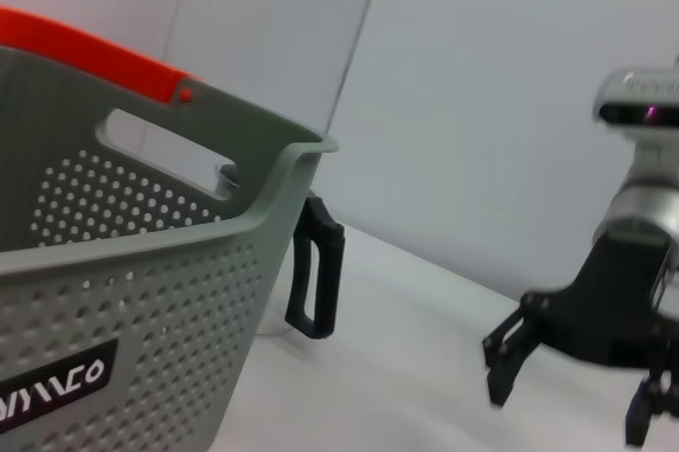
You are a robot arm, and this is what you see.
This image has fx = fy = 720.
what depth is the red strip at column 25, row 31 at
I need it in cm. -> 46.6 cm
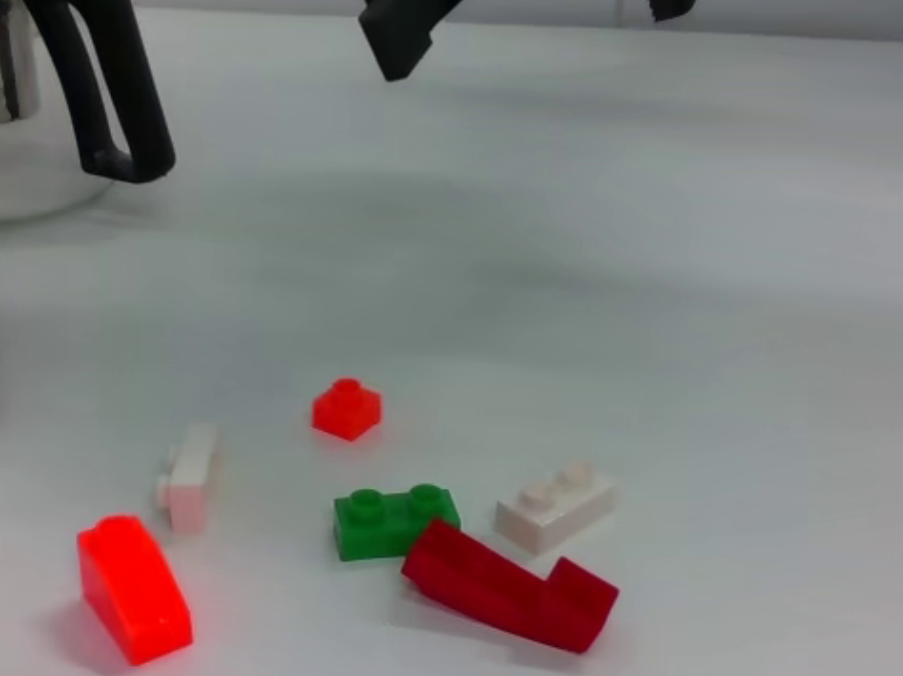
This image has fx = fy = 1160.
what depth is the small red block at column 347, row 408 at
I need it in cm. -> 35.3 cm
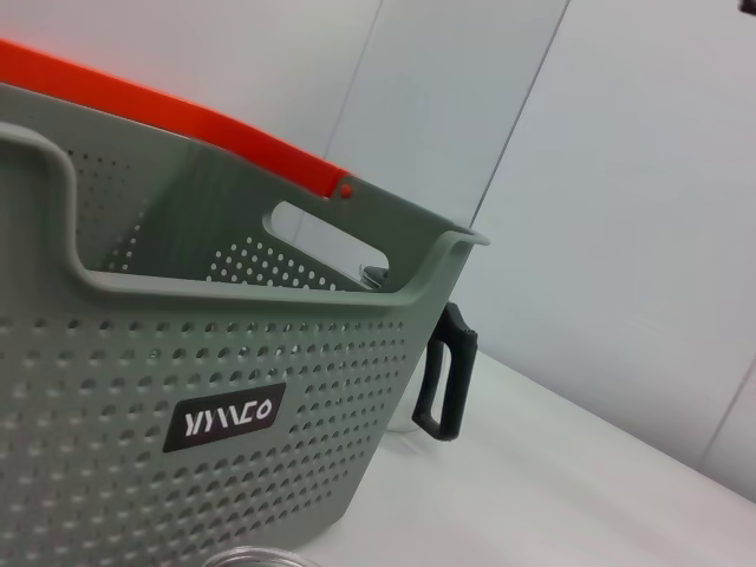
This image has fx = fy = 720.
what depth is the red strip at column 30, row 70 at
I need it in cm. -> 42.4 cm
